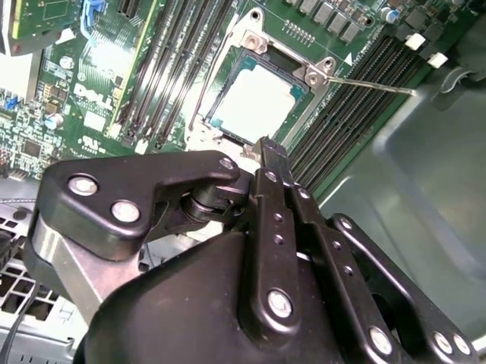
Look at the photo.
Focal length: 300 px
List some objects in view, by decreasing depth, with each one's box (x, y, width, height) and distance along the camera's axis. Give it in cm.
- black memory slot: [290, 36, 134, 154], 21.3 cm
- black memory slot: [116, 0, 61, 125], 20.5 cm
- green circuit board: [0, 0, 476, 178], 19.9 cm
- green motherboard: [0, 0, 478, 195], 19.7 cm
- black memory slot: [141, 0, 71, 136], 17.7 cm
- black memory slot: [130, 0, 65, 136], 17.5 cm
- green circuit board: [12, 0, 70, 39], 12.4 cm

